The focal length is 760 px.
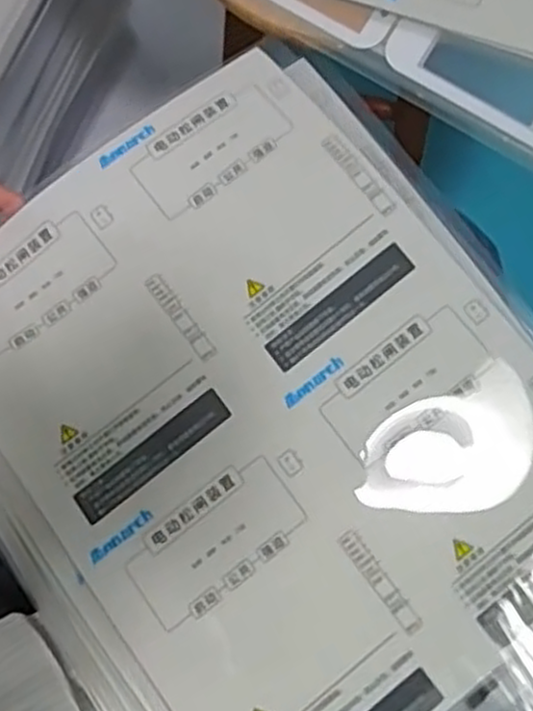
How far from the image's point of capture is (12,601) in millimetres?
449

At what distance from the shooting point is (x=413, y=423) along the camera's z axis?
1.439 feet

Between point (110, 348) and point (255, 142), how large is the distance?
153 mm

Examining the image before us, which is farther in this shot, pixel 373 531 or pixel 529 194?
pixel 529 194

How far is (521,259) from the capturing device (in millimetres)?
1241

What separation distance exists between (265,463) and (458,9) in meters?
0.313

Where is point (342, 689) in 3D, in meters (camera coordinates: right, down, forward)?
(0.040, 0.173, 0.429)

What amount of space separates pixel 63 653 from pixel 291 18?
40.8cm

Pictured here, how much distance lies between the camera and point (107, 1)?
96.4cm

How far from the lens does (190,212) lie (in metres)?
0.458

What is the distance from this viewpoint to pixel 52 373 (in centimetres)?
46.3

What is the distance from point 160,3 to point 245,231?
0.716 m

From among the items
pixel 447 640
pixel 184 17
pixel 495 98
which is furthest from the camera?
pixel 184 17

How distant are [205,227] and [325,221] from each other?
0.073 meters

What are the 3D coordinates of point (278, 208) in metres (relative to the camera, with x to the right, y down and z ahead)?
(0.007, -0.090, 0.453)

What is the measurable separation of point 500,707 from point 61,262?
0.349 metres

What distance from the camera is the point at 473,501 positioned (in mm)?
433

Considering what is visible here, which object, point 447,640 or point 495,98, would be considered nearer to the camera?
point 447,640

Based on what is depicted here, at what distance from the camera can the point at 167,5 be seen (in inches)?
40.26

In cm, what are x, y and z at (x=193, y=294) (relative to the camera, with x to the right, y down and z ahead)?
(-4.4, -3.7, 45.7)

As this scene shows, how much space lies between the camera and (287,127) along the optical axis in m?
0.456

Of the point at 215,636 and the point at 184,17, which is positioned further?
the point at 184,17

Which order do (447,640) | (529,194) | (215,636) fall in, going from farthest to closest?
1. (529,194)
2. (215,636)
3. (447,640)
